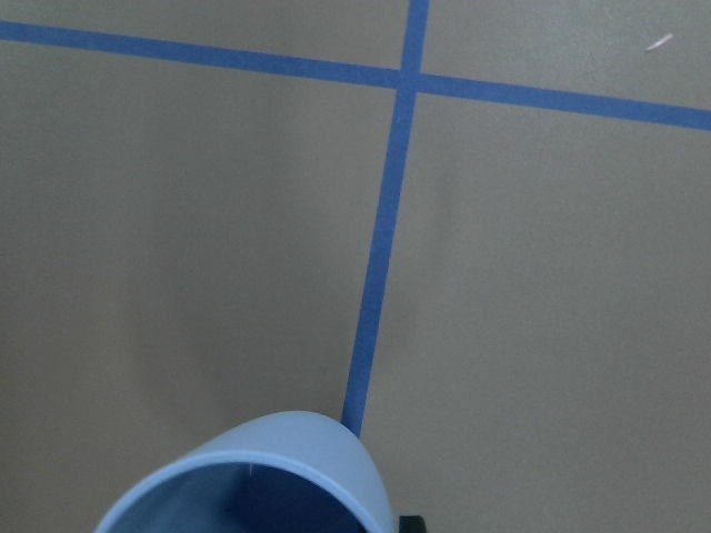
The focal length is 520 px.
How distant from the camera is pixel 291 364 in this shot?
244 mm

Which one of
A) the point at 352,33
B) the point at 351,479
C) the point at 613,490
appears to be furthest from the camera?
the point at 352,33

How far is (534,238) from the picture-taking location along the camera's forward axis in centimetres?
24.4

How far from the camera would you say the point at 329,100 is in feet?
0.838

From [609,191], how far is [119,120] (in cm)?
24.3

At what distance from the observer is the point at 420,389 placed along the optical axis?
24.1 centimetres

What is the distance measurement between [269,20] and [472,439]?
227mm

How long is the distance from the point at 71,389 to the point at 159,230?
87 mm

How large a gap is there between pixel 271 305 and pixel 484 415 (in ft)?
0.368

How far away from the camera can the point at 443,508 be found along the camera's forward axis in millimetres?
235

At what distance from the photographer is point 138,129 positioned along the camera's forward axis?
0.849 ft

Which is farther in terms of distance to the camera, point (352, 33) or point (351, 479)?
point (352, 33)

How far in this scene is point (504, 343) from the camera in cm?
24.1

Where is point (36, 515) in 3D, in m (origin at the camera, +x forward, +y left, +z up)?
(0.243, 0.152, -0.117)

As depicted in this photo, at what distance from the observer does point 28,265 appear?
255 mm

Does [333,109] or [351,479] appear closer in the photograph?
[351,479]

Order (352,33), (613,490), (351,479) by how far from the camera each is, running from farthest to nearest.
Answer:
(352,33), (613,490), (351,479)

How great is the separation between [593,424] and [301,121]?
19.9 cm

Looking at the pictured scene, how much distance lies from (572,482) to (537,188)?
0.448 ft

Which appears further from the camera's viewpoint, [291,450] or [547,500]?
[547,500]

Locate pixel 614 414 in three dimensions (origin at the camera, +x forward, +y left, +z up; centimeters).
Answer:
(23.6, -11.8, -6.6)

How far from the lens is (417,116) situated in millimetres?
253

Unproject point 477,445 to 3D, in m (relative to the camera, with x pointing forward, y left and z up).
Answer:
(0.237, -0.056, -0.081)
